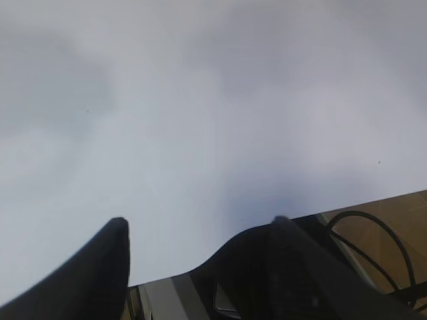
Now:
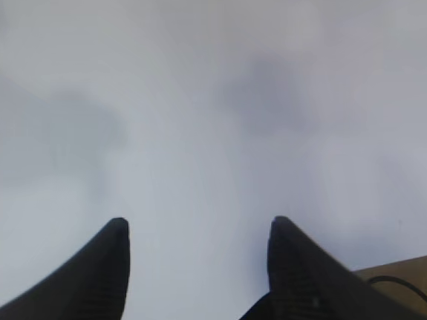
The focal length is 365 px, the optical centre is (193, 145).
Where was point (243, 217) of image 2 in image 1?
[209, 157]
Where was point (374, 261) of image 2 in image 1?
[341, 200]
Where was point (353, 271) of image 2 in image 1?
[319, 210]
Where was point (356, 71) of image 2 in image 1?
out of view
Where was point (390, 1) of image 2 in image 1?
out of view
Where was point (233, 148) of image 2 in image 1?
[200, 81]
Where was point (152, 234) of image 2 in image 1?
[107, 178]
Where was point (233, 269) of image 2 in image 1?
[197, 211]
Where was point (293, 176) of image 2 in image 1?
[265, 113]
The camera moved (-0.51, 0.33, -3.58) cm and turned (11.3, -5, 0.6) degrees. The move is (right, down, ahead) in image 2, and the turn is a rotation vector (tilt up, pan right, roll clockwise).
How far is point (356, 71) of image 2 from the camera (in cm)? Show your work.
Match in image 1: out of view, so can't triangulate
Depth ≈ 30.4 cm
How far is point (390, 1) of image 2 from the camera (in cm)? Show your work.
Match in image 1: out of view, so can't triangulate
Depth ≈ 30.7 cm
